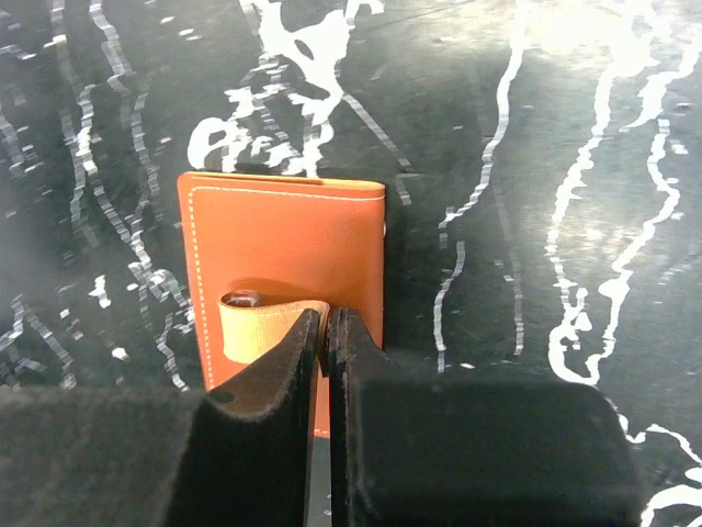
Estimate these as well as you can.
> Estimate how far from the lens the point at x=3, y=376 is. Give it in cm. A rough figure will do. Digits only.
25
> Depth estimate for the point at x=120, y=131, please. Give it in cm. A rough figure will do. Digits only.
17
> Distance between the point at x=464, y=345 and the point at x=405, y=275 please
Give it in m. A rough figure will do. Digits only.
0.04
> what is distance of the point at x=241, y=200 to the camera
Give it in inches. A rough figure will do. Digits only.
6
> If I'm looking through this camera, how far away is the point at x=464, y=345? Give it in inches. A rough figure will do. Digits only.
6
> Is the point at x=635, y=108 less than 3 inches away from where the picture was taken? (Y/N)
N.
